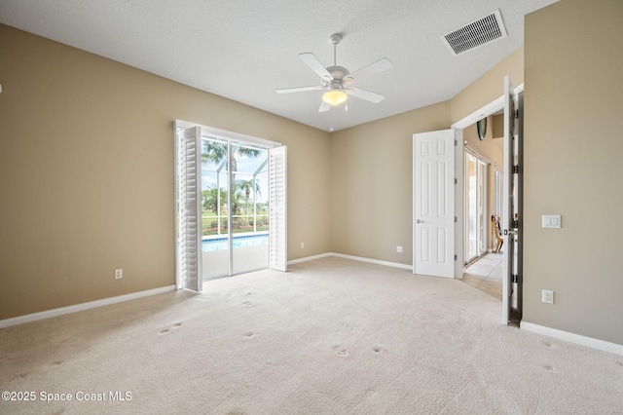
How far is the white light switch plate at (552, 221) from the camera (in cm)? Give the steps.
Edge pixels: (541, 222), (561, 222)
Actual size ≈ 18.7 cm
Apparent size = 561 − 541 = 20 px
Focal length ≈ 260 px
Distance = focal length × actual size / apparent size = 260 × 18.7 / 20 = 243.1 cm
